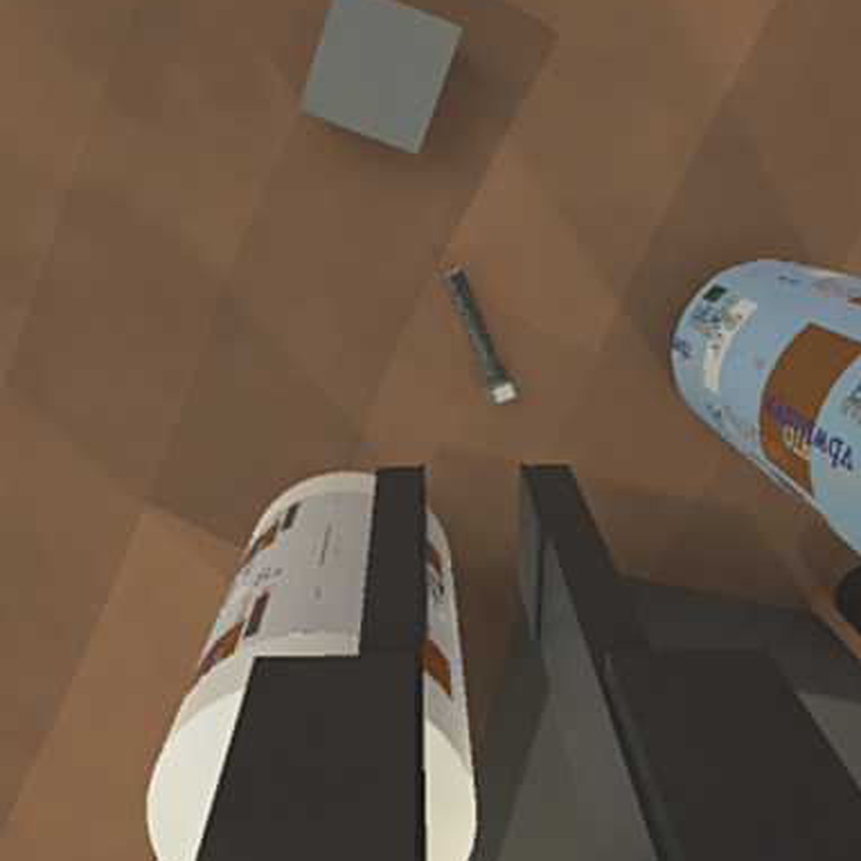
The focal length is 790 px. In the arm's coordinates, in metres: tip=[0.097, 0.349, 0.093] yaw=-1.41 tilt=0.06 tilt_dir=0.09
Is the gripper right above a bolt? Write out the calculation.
Bolt: pixel (483, 341)
Where the gripper would land: (447, 379)
Offset right in the picture ≈ 0.010 m
Offset up in the picture ≈ 0.014 m
Picture right, in the arm's axes = (cos(yaw), sin(yaw)) = (cos(-1.41), sin(-1.41)) = (0.160, -0.987)
Picture up, in the arm's axes = (-sin(yaw), cos(yaw)) = (0.987, 0.160)
Move = offset right × picture right + offset up × picture up = 0.010 × (0.160, -0.987) + 0.014 × (0.987, 0.160) = (0.015, -0.008) m
New position = tip + move = (0.097, 0.349) + (0.015, -0.008) = (0.112, 0.341) m
Length of the move = √(0.015² + (-0.008)²) = 0.017 m
Lined up (within 0.02 m)? 0.017 < 0.02, so yes
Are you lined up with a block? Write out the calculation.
Block: pixel (379, 68)
Where the gripper would land: (447, 379)
Offset right in the picture ≈ -0.017 m
Offset up in the picture ≈ 0.087 m
Picture right, in the arm's axes = (cos(yaw), sin(yaw)) = (cos(-1.41), sin(-1.41)) = (0.160, -0.987)
Picture up, in the arm's axes = (-sin(yaw), cos(yaw)) = (0.987, 0.160)
Move = offset right × picture right + offset up × picture up = -0.017 × (0.160, -0.987) + 0.087 × (0.987, 0.160) = (0.083, 0.031) m
New position = tip + move = (0.097, 0.349) + (0.083, 0.031) = (0.180, 0.380) m
Length of the move = √(0.083² + 0.031²) = 0.089 m
Lined up (within 0.02 m)? 0.089 ≥ 0.02, so no
